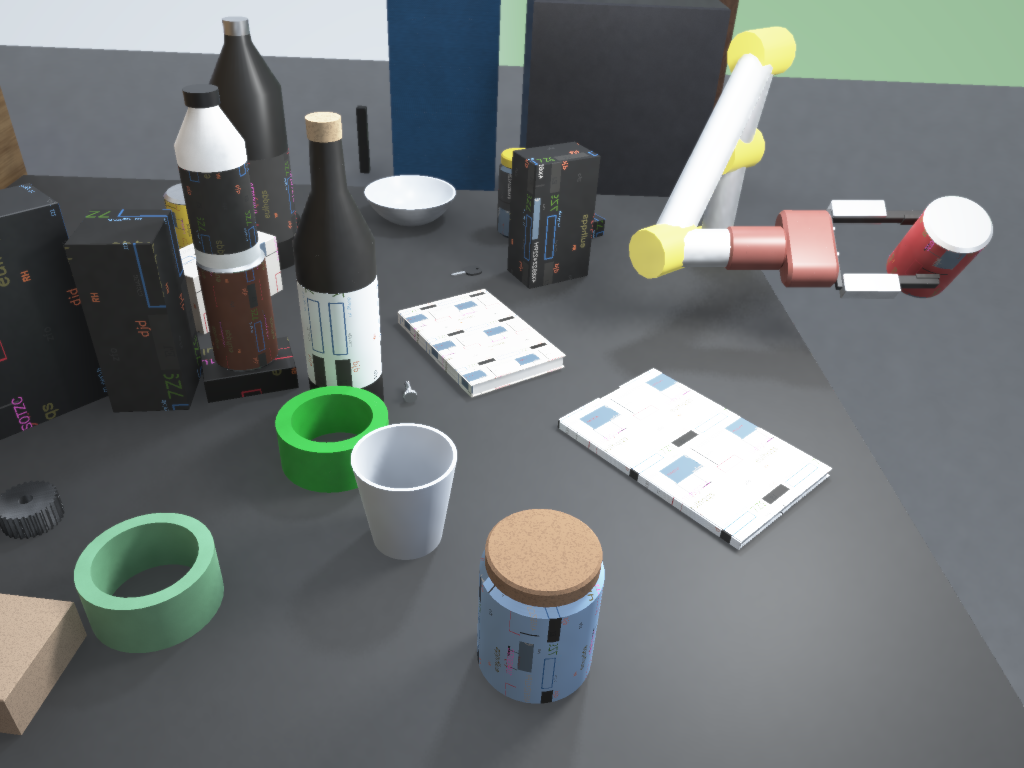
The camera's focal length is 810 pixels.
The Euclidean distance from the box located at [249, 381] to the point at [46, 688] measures 14.4 inches.
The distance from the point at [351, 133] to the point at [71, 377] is 127.3 inches.
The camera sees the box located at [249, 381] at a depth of 33.6 inches.
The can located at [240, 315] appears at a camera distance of 31.8 inches.
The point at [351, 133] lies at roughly 149.9 inches from the camera.
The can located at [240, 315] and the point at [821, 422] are 24.3 inches apart.
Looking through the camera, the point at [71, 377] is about 32.0 inches away.
